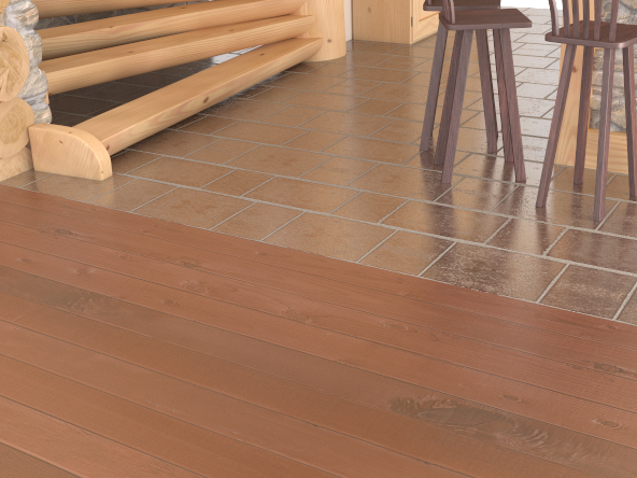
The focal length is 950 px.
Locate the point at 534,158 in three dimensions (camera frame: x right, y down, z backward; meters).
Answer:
(1.22, -0.46, -5.46)

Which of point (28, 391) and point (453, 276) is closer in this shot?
point (28, 391)

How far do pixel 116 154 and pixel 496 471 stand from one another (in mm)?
3585

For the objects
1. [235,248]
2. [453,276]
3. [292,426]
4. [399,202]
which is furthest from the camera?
[399,202]

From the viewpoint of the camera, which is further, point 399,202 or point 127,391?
point 399,202

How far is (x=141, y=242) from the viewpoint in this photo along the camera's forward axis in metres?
4.54

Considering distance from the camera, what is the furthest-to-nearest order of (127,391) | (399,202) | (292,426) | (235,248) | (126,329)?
(399,202) > (235,248) > (126,329) > (127,391) > (292,426)

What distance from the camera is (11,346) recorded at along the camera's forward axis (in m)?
3.67

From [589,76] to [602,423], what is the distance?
2.19m

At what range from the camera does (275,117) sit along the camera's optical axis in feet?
21.0

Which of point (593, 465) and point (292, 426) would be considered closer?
point (593, 465)

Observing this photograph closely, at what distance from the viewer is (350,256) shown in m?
4.33

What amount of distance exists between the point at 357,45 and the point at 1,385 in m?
5.62

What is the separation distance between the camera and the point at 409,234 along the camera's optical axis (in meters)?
4.54

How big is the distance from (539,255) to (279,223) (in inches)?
49.4

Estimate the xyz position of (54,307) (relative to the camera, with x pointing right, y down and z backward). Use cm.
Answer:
(-110, 29, -396)

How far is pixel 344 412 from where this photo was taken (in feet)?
10.5

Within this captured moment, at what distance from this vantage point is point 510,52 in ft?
16.1

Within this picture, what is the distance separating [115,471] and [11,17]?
10.8ft

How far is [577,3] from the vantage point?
4.30 meters

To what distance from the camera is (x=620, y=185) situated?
5.03 metres

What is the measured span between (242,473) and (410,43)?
6000 mm

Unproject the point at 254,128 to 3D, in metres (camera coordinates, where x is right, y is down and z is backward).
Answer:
(-0.42, -0.72, -6.18)
